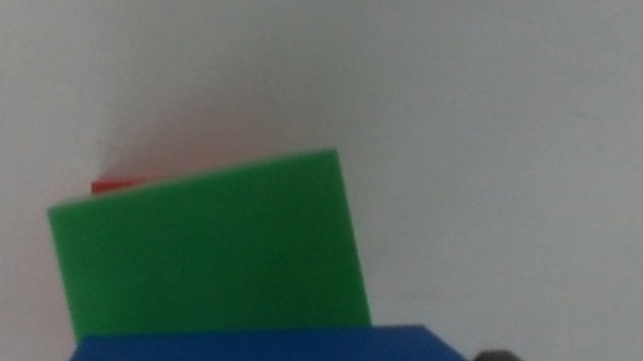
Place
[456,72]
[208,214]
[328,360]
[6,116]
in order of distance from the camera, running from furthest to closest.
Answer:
1. [456,72]
2. [6,116]
3. [208,214]
4. [328,360]

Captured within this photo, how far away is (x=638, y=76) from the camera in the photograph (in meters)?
0.266

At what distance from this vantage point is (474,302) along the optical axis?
10.09 inches

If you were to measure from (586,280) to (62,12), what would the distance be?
16.3 cm

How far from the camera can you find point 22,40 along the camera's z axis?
23.2 cm

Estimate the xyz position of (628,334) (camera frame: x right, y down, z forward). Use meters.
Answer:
(0.087, 0.044, 0.265)

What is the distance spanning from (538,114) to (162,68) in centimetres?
10.6

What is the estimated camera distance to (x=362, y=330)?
0.153 m

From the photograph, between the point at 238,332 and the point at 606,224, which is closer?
the point at 238,332

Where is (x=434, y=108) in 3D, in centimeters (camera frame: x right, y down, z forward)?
(3.1, -2.0, 25.5)

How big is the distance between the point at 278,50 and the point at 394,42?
3.2 centimetres

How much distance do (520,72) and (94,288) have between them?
155mm

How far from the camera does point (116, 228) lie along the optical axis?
0.146 metres

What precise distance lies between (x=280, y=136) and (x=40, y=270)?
0.240 ft

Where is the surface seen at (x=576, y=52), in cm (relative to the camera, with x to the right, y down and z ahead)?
(7.2, -3.6, 26.3)

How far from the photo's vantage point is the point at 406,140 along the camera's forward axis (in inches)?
9.96

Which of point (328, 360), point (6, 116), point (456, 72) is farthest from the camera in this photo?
point (456, 72)

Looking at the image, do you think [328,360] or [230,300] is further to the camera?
[230,300]

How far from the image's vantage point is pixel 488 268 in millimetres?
257

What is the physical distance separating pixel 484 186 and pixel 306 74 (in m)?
0.059

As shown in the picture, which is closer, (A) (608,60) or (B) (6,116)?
(B) (6,116)

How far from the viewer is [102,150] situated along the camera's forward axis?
0.236 metres

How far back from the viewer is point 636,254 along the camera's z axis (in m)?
0.266
